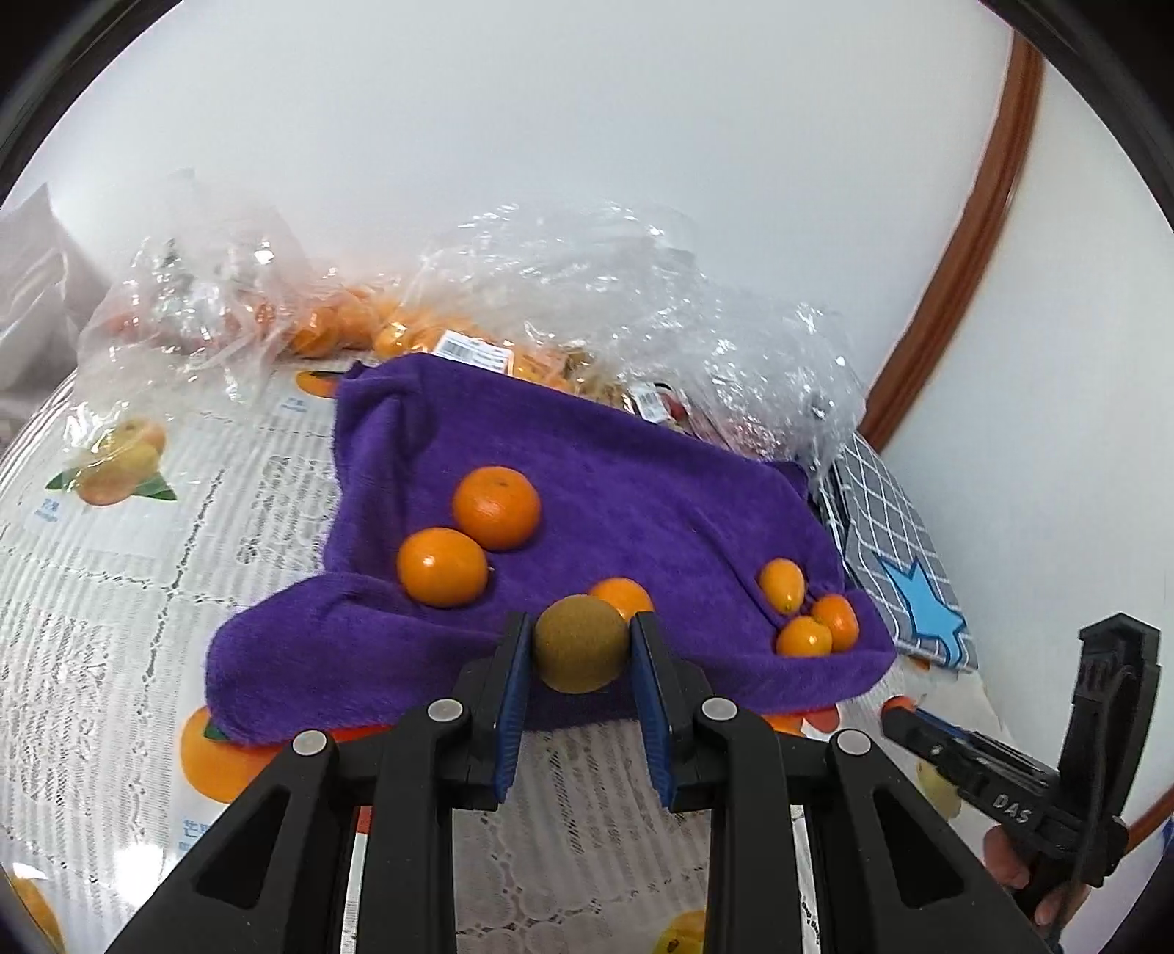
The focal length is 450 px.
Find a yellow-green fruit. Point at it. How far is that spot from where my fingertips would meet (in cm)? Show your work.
Where the fingertips would meet: pixel (578, 626), depth ≈ 13.1 cm
Yellow-green fruit: pixel (580, 634), depth ≈ 10.8 cm
Forward = object depth - fingertip depth = 10.8 - 13.1 = -2.3 cm
Right of the fingertips ≈ 0.1 cm
Down from the fingertips ≈ -0.4 cm
Straight-line distance = √(forward² + right² + down²) = √((-2.3)² + 0.1² + (-0.4)²) = 2.3 cm
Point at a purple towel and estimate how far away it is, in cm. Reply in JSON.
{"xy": [642, 501], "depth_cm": 30.9}
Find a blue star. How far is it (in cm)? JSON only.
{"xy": [931, 621], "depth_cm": 34.3}
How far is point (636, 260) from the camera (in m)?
0.392
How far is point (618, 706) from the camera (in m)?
0.169
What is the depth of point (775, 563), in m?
0.276
